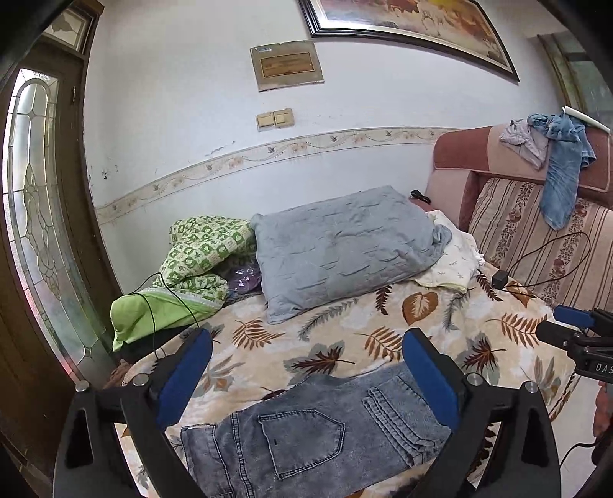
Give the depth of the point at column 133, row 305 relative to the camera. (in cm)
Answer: roughly 56.9 cm
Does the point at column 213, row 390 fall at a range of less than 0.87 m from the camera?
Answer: yes
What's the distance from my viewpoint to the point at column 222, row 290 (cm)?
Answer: roughly 77.1 cm
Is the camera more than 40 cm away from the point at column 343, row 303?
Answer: yes
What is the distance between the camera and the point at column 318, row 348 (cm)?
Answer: roughly 54.6 cm
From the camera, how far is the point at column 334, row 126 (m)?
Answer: roughly 0.992 m
